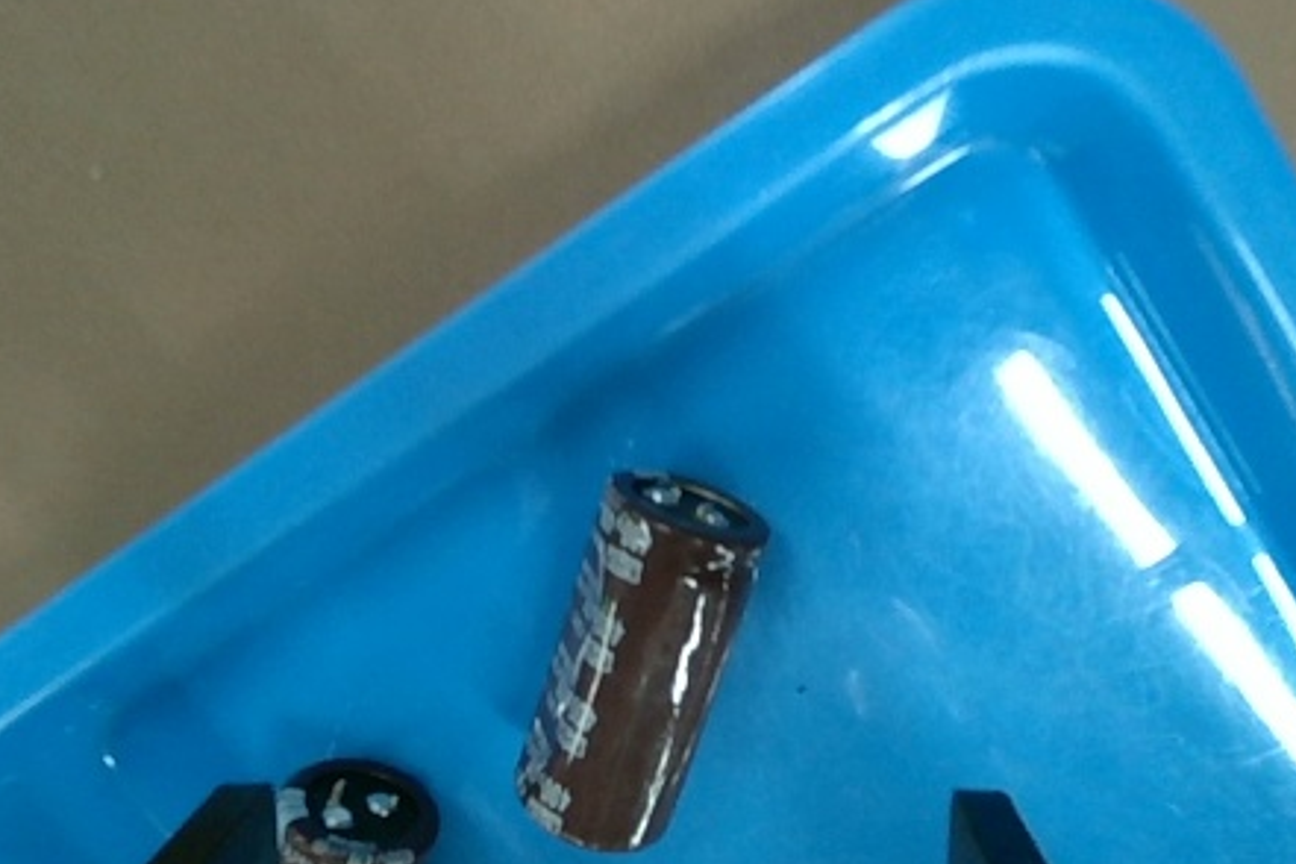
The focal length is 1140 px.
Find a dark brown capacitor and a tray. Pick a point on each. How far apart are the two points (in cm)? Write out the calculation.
Dark brown capacitor: pixel (671, 556), depth ≈ 18.3 cm
Tray: pixel (1135, 553), depth ≈ 20.8 cm
Offset across the image ≈ 8.5 cm
Depth offset = 20.8 − 18.3 = 2.5 cm
Total distance = √(offset across the image² + depth offset²) = √(8.5² + 2.5²) = 8.9 cm
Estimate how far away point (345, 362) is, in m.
0.211
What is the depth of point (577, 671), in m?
0.191
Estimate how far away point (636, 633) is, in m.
0.185
